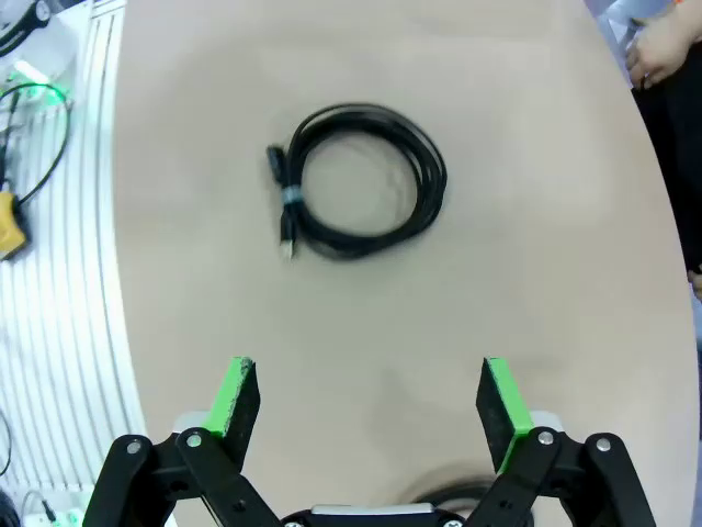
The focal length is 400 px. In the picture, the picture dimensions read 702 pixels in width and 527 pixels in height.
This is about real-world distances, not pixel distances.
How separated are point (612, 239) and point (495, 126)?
6.59 inches

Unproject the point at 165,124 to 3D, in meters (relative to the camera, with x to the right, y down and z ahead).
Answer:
(-0.179, -0.141, 0.330)

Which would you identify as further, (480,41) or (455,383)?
(480,41)

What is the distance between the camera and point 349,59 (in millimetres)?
349

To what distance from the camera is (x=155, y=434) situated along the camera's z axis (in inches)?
11.73

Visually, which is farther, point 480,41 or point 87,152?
point 87,152

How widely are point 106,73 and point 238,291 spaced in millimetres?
473

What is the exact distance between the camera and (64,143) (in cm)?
46.1

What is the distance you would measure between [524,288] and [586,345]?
89 millimetres

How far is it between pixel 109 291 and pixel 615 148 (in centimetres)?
63.7

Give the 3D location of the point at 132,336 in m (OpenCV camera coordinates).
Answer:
(-0.194, 0.055, 0.308)

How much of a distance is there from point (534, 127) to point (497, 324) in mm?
201

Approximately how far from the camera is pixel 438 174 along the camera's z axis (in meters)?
0.32

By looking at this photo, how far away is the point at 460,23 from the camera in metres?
0.36

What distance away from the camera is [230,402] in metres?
0.11

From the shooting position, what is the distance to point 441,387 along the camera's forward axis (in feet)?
1.05

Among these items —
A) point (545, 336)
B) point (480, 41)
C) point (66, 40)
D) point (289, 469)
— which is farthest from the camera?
point (66, 40)

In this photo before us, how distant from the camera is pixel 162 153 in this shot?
1.072 feet

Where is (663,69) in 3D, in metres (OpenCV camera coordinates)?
(0.497, -0.328, 0.436)

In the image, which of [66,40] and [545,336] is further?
[66,40]

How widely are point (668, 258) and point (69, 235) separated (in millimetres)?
761

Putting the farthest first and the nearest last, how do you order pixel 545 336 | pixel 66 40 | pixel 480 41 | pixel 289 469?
pixel 66 40
pixel 480 41
pixel 545 336
pixel 289 469

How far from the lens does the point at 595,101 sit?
0.37 metres
